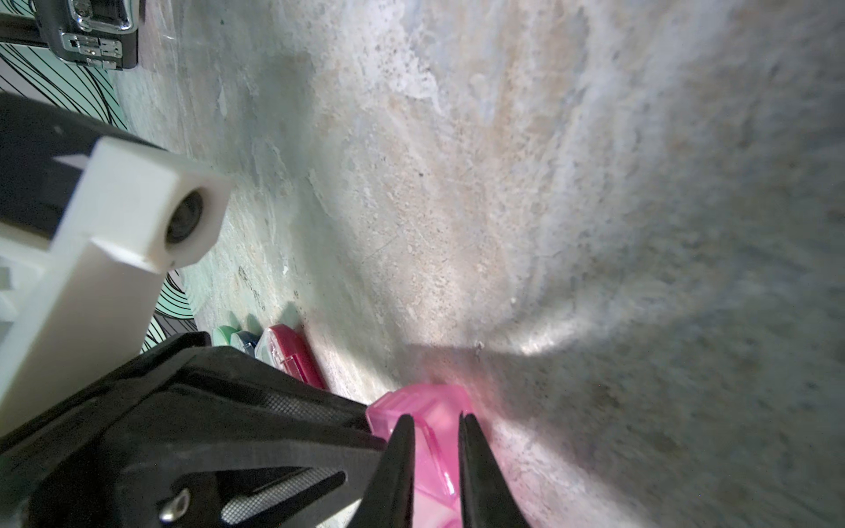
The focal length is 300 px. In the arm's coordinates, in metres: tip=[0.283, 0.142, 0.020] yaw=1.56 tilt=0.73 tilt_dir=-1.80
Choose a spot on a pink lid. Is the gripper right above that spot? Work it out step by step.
Pink lid: at (432, 402)
Spot straight below the gripper: (438, 421)
Offset right in the image ≈ -0.005 m
Offset up in the image ≈ 0.002 m
Image right, in the arm's axes = (cos(yaw), sin(yaw)) = (cos(1.56), sin(1.56)) = (0.011, 1.000)
Image up, in the arm's axes = (-sin(yaw), cos(yaw)) = (-1.000, 0.011)
Move = offset right · image right + offset up · image up = -0.005 · (0.011, 1.000) + 0.002 · (-1.000, 0.011) = (-0.002, -0.005) m
Target = tip + move = (0.283, 0.142) + (-0.002, -0.005) = (0.281, 0.137) m
Length of the move = √((-0.002)² + (-0.005)²) = 0.005 m
Lined up (within 0.02 m)? 0.005 < 0.02, so yes
